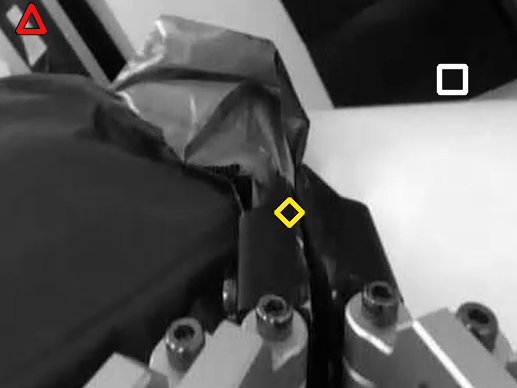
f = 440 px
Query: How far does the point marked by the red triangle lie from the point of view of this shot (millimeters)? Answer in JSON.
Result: {"value_mm": 1118}
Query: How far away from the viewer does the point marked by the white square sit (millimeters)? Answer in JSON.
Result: {"value_mm": 431}
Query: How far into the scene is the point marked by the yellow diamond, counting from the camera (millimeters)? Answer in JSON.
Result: {"value_mm": 117}
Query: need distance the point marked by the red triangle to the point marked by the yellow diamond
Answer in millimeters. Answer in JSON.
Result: {"value_mm": 1217}
